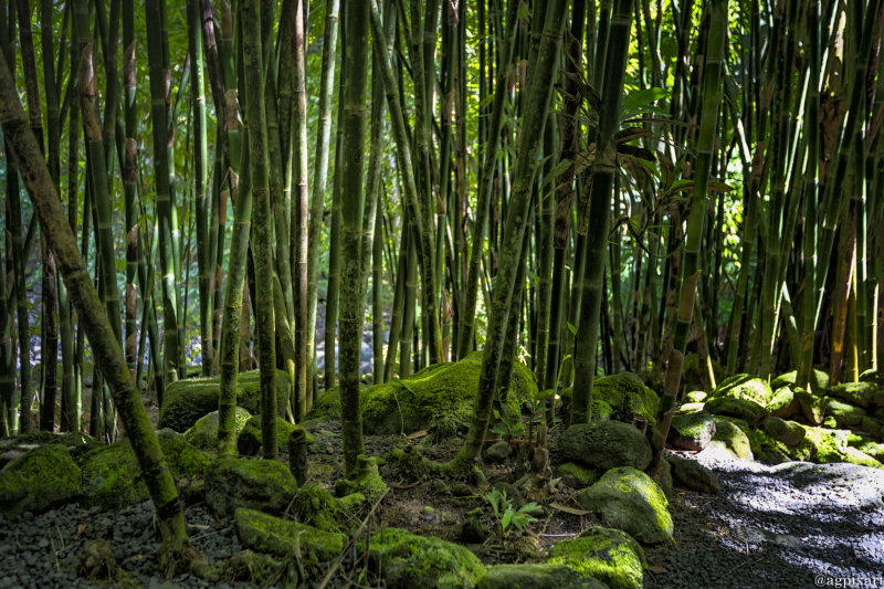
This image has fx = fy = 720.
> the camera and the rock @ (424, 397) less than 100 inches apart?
No.
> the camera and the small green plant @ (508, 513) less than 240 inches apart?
Yes.
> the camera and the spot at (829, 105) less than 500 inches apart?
Yes.
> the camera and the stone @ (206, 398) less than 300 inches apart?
Yes.
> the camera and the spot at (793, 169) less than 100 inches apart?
No.
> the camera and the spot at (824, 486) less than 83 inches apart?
No.
